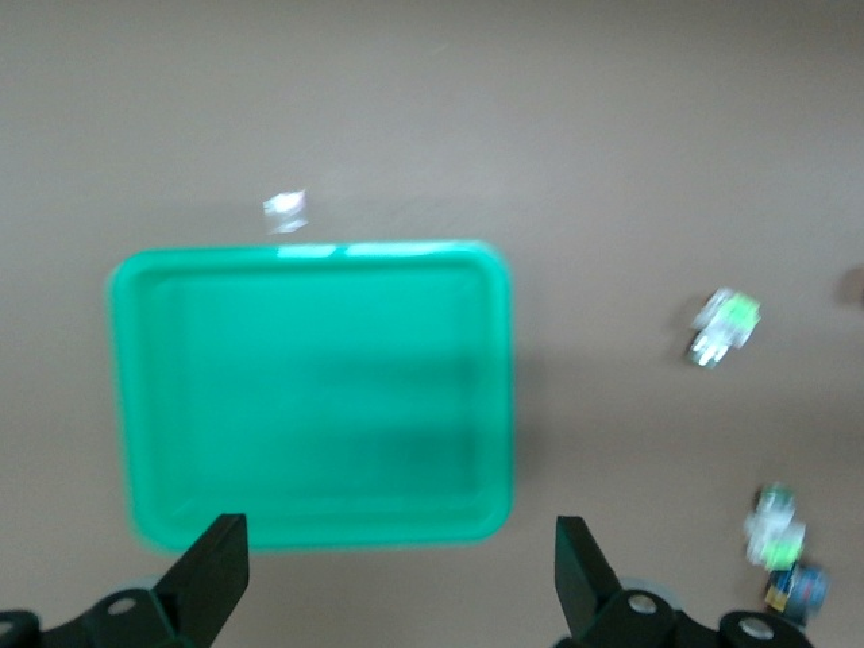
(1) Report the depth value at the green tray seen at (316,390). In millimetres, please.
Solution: 477
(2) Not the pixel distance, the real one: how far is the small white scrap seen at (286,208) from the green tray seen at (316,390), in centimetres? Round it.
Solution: 16
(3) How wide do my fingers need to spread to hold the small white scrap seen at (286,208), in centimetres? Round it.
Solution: 3
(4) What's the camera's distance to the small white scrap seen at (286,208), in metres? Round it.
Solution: 0.45
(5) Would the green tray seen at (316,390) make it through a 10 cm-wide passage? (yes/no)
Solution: No.
